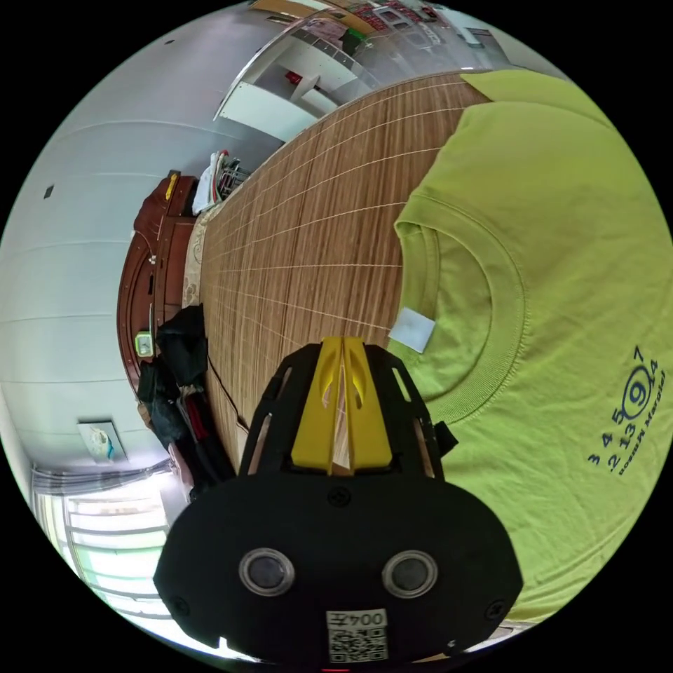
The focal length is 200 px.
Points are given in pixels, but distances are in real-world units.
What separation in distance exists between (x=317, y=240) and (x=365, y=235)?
8.6 centimetres

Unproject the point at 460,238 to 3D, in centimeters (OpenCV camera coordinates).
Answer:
(10.0, -8.7, 13.2)

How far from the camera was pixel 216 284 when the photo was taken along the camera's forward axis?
71.3cm

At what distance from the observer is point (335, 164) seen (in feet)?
0.739

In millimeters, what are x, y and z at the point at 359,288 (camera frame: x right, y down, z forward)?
(22, -61, 215)

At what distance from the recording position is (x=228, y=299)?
22.66 inches

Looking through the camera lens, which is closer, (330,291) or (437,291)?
(437,291)

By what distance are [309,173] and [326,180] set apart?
0.065 metres

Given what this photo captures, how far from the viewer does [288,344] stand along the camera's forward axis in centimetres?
32.0

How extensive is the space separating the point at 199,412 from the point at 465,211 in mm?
1304

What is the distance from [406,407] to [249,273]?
48.5 cm

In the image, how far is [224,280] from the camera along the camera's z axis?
0.611 m

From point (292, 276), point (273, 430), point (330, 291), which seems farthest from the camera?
point (292, 276)

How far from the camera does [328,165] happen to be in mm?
235

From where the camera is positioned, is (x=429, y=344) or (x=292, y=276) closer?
(x=429, y=344)

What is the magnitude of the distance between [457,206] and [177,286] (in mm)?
1600

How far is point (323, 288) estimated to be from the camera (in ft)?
0.836

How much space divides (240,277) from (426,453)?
571 mm

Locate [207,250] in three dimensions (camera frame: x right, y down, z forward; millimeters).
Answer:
(-736, -516, 893)

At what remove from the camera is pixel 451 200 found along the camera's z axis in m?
0.125

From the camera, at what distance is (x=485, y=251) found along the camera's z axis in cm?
12.1

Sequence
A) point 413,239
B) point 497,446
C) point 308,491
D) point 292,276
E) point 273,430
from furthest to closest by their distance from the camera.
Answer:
point 292,276 → point 413,239 → point 497,446 → point 273,430 → point 308,491

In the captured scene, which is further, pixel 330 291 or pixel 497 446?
pixel 330 291
